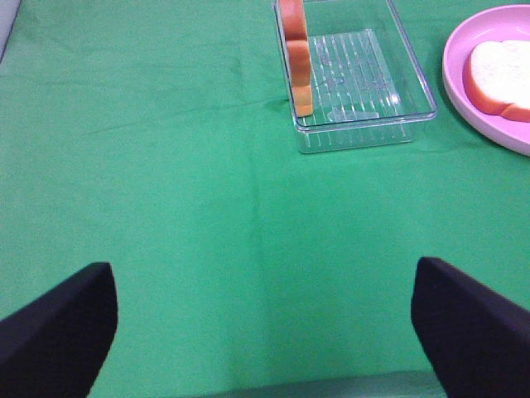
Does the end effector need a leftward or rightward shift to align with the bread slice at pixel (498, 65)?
right
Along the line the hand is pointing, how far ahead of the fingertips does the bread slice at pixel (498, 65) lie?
about 0.351 metres
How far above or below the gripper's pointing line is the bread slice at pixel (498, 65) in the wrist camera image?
up by 0.031 metres
